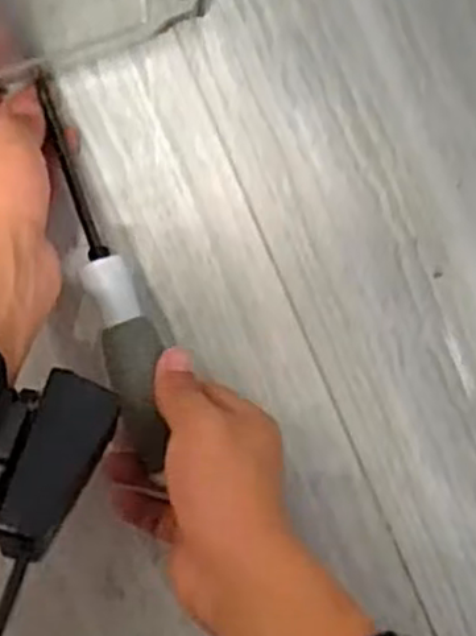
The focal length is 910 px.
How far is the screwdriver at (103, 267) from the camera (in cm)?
44.9
